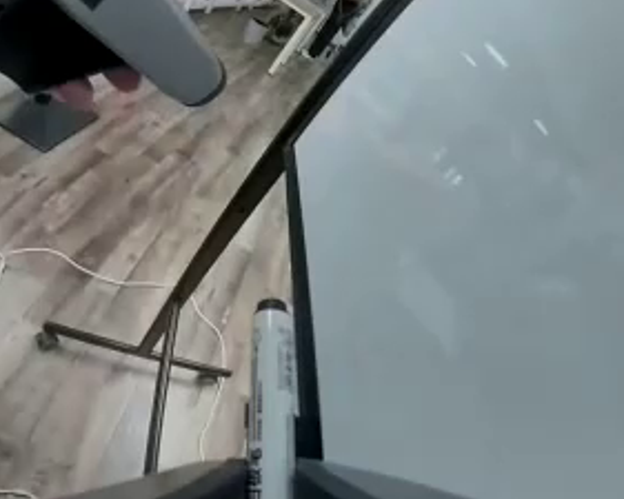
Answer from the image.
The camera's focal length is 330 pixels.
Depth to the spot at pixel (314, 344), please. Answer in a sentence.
Looking through the camera, the spot at pixel (314, 344) is about 225 millimetres away.

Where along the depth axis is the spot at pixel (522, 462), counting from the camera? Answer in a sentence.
The z-distance from the camera to the spot at pixel (522, 462) is 96 millimetres.

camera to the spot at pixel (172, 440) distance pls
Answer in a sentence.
The spot at pixel (172, 440) is at a depth of 816 millimetres.

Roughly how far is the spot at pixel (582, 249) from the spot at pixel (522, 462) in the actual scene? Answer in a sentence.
The vector from the spot at pixel (582, 249) to the spot at pixel (522, 462) has a length of 81 millimetres.

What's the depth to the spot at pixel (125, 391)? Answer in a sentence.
The camera is separated from the spot at pixel (125, 391) by 819 millimetres.

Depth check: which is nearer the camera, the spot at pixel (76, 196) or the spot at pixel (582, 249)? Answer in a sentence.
Checking the spot at pixel (76, 196) against the spot at pixel (582, 249), the one with less depth is the spot at pixel (582, 249).

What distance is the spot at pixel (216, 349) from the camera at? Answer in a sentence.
The range from the camera to the spot at pixel (216, 349) is 1120 millimetres.

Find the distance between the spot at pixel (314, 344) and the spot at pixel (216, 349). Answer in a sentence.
The estimated distance from the spot at pixel (216, 349) to the spot at pixel (314, 344) is 999 millimetres.

